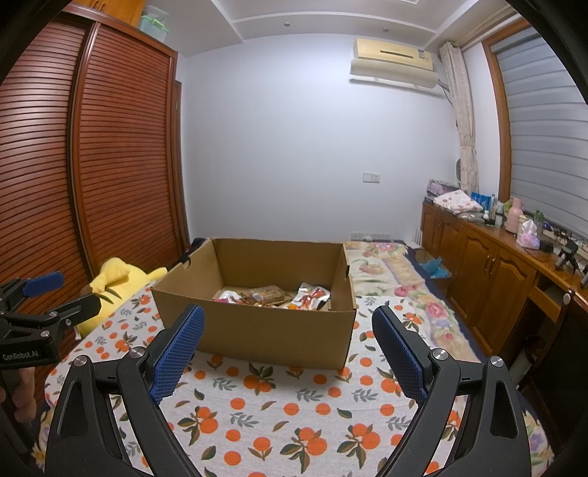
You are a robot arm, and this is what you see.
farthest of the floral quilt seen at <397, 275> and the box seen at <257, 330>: The floral quilt
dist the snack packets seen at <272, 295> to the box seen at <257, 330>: 16.9 centimetres
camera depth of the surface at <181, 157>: 215.7 centimetres
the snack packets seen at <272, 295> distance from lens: 45.8 centimetres
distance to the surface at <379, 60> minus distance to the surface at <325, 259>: 92.9 centimetres
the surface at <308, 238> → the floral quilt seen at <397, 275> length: 128.6 centimetres
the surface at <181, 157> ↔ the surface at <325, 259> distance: 230.3 centimetres
